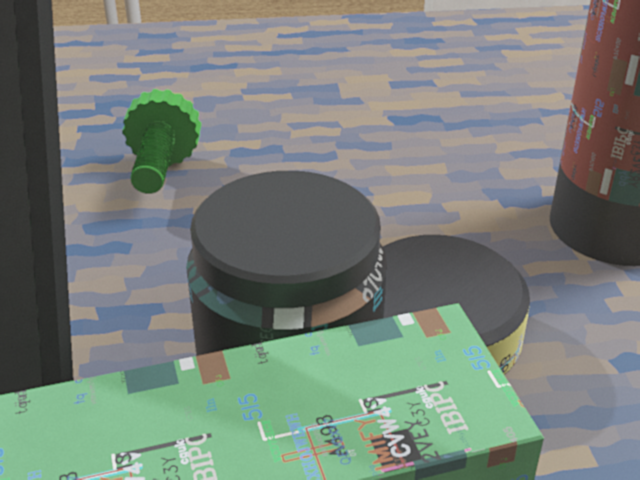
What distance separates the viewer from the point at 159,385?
280 mm

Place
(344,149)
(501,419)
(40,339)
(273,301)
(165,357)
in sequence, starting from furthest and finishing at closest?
(344,149) > (165,357) > (40,339) > (273,301) > (501,419)

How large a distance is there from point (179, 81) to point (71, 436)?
44.2 cm

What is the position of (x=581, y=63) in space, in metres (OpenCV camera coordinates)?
(0.135, -0.091, 0.459)

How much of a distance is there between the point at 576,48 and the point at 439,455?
0.534 m

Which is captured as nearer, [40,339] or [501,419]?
[501,419]

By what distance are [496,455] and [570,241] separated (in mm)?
263

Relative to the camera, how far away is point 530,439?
0.263m

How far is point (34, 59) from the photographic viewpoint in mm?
298

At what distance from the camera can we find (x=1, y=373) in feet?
1.196

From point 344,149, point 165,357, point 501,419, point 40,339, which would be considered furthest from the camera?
point 344,149

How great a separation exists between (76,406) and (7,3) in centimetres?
13.4

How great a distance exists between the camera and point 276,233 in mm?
322

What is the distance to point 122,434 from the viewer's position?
26.4 centimetres

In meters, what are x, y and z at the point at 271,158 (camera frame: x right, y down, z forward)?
(-0.032, -0.053, 0.580)

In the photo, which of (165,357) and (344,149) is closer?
(165,357)

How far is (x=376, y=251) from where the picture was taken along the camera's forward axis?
0.324 m

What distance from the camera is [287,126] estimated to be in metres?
0.613

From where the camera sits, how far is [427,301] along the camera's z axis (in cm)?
41.3

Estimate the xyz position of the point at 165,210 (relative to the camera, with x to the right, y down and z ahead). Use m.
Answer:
(-0.093, -0.018, 0.533)

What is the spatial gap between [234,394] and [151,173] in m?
0.260

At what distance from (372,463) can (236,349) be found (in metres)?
0.063
